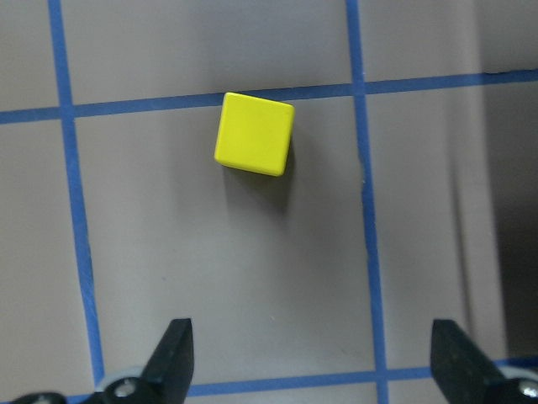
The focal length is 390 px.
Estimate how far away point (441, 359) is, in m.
0.136
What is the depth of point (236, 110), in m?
0.269
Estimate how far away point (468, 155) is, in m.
0.323
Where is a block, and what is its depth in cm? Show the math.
Location: (255, 128)
Edges: (247, 170), (261, 98)
Apparent size = √((261 − 247)² + (170 − 98)²) = 73 px
True size ≈ 5.0 cm
Distance from the camera = focal length × true size / apparent size = 390 × 5.0 / 73 = 26.7 cm
